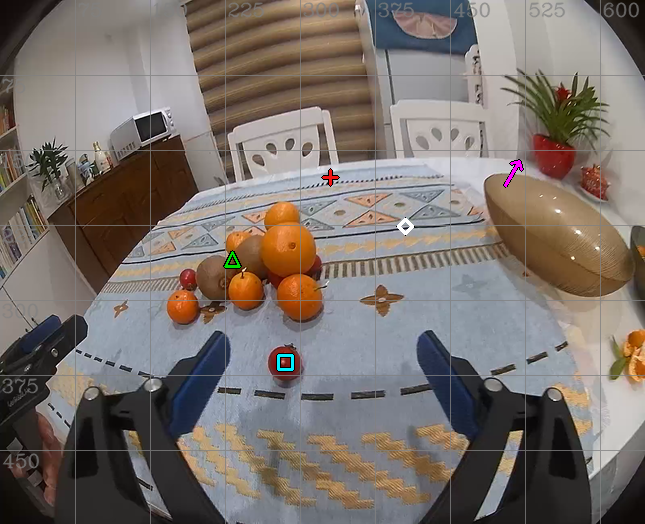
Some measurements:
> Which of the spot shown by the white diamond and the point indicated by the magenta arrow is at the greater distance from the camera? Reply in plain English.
Given the spot shown by the white diamond and the point indicated by the magenta arrow, the farther one from the lens is the point indicated by the magenta arrow.
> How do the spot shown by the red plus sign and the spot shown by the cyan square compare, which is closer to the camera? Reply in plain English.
Of the spot shown by the red plus sign and the spot shown by the cyan square, the camera is closer to the spot shown by the cyan square.
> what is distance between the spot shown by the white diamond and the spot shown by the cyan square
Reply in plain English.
The distance separating the spot shown by the white diamond and the spot shown by the cyan square is roughly 25.6 centimeters.
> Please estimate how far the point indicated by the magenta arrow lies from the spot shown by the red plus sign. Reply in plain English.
The distance of the point indicated by the magenta arrow from the spot shown by the red plus sign is about 64.4 centimeters.
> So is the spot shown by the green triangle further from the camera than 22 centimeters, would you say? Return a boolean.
true
